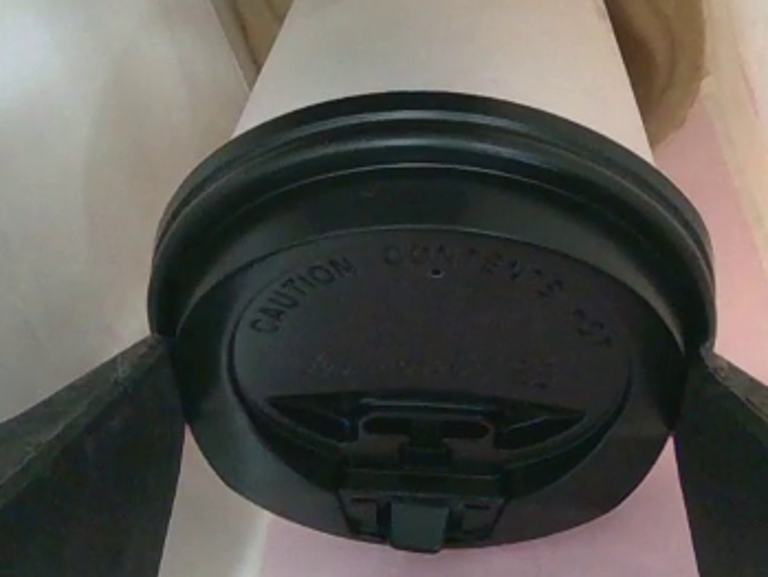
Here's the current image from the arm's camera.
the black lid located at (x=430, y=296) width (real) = 3 inches
